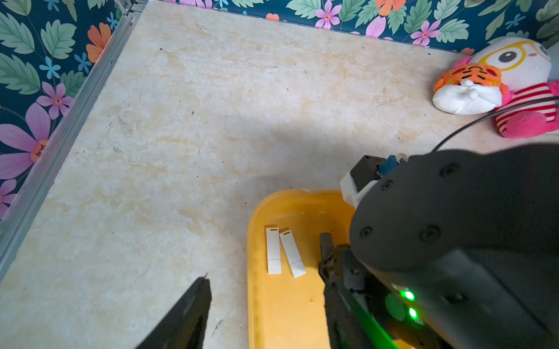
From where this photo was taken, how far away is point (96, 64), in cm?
40.0 cm.
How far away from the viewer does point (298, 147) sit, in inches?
13.3 in.
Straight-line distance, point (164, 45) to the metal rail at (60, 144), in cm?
25.3 cm.
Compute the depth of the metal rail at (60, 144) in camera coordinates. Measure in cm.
32.1 cm.
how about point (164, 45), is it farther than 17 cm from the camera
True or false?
True.
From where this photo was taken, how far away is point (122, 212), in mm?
273 mm.
